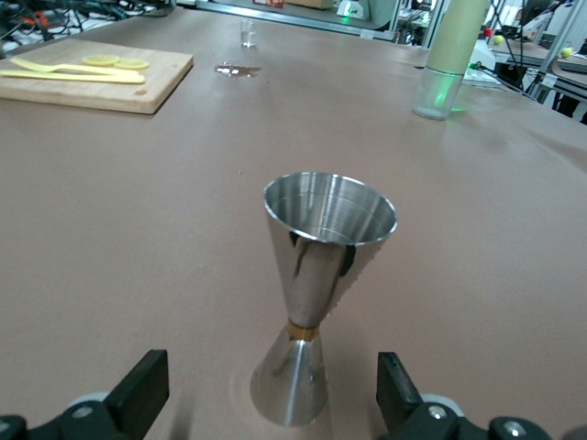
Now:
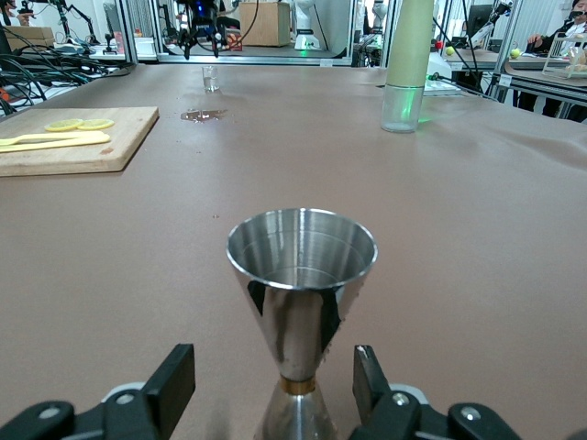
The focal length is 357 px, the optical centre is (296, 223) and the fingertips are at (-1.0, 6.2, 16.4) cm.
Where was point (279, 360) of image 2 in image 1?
[291, 305]
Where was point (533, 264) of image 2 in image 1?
[537, 267]
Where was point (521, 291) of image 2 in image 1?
[520, 289]
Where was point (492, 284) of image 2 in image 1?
[494, 279]
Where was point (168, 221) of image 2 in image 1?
[193, 170]
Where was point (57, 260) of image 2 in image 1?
[86, 191]
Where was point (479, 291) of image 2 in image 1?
[480, 284]
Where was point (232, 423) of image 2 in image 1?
[235, 359]
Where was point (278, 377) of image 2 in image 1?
[286, 321]
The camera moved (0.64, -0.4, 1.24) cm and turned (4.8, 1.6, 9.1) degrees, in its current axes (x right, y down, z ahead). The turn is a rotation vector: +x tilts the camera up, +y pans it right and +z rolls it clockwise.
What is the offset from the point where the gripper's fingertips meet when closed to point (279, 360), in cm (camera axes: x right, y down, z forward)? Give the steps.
Same point in image 1: (291, 305)
Lens distortion: small
With the camera's turn undone = (291, 305) rotated by (-4.8, -1.6, -9.1) degrees = (297, 338)
Disparity in y = 338 - 360 = -22 px
Pixels from centre = 338 - 223 = 115 px
Depth = (focal length * move down - pixels from centre * move ahead) / disparity = (357 * (-0.4) - 115 * 1.24) / (-22) = (-142.8 - 142.6) / (-22) = -285.4 / (-22) = 13.0 cm
Right of the camera = (x - centre x) * depth / focal length = (279 - 296) * 13.0 / 357 = -0.6 cm
Down from the camera = (y - centre y) * depth / focal length = (360 - 223) * 13.0 / 357 = 5.0 cm
From the fingertips = (right, down, depth) - fingertips = (-0.6, 5.0, 13.0) - (-1.0, 6.2, 16.4) = (0.4, -1.2, -3.4) cm
Would the fingertips close on that exact spot? maybe
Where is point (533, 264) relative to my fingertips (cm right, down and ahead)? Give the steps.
Same point in image 1: (537, 267)
Lens distortion: small
With the camera's turn undone = (537, 267) rotated by (-4.8, -1.6, -9.1) degrees = (531, 259)
Disparity in y = 259 - 264 = -5 px, too small to triangulate
Estimated depth ~ 30.2 cm
Right of the camera ~ 20.3 cm
Down from the camera ~ 3.5 cm
From the fingertips = (right, down, depth) - fingertips = (20.3, 3.5, 30.2) - (-1.0, 6.2, 16.4) = (21.3, -2.7, 13.8) cm
Would the fingertips close on that exact spot? no
